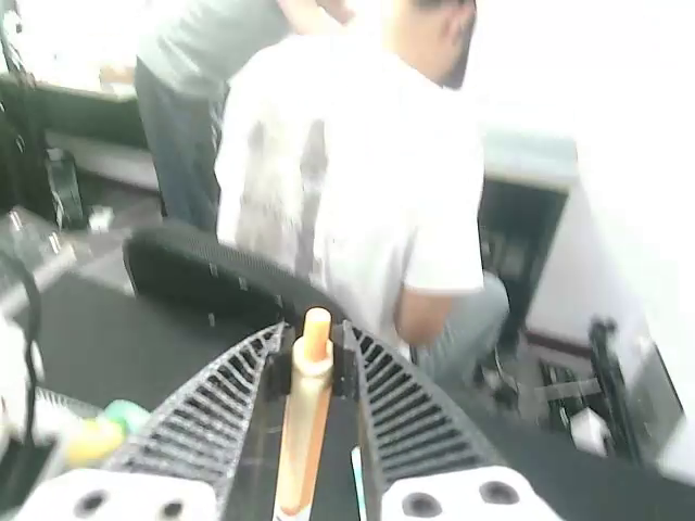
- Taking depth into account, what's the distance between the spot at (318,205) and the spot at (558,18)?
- 1.09m
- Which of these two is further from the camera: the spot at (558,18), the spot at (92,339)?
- the spot at (558,18)
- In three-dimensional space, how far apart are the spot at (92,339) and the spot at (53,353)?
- 0.04m
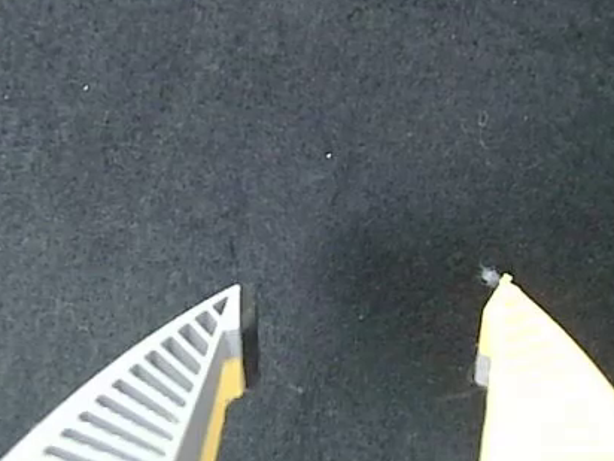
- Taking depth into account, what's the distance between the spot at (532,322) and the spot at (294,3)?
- 0.09m
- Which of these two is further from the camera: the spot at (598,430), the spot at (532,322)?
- the spot at (532,322)
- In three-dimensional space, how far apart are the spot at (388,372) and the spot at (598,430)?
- 0.08m
